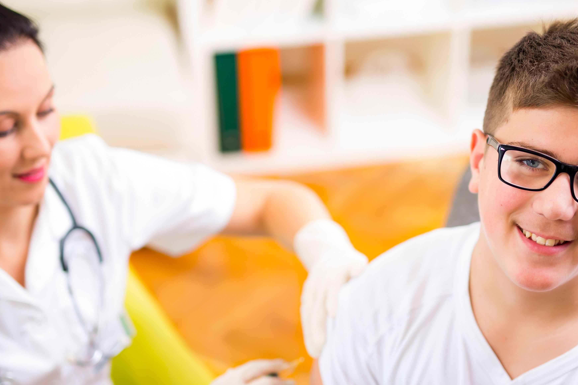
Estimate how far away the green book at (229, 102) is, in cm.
281.2
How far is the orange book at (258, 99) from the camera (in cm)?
282.0
